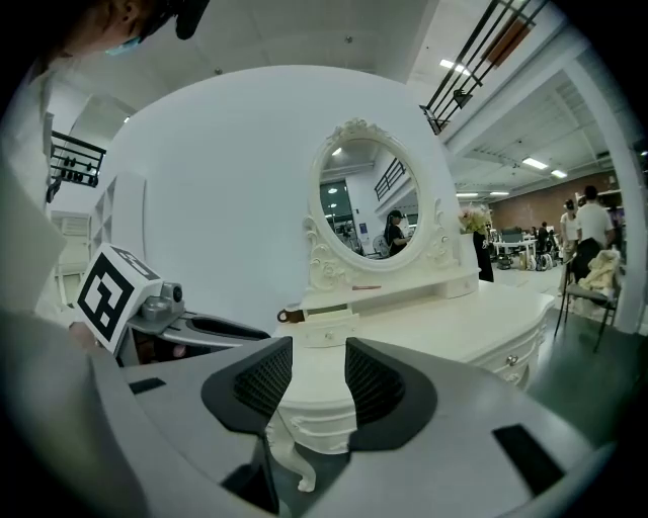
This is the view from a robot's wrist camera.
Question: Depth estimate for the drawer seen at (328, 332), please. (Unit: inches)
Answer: 15.3in.

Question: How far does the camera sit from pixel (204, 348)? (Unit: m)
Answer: 0.091m.

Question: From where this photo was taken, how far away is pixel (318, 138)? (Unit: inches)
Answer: 24.5in.

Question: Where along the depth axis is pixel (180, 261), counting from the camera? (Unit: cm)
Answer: 69.2cm.

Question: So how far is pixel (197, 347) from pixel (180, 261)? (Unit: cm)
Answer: 94.7cm.

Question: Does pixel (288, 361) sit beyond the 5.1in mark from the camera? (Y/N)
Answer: N.

